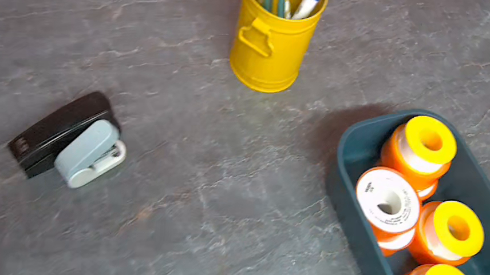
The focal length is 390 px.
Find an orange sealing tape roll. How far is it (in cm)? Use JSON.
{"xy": [449, 239], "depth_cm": 40.0}
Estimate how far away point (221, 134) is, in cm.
45.2
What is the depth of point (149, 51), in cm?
48.1
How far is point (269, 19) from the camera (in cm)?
39.2
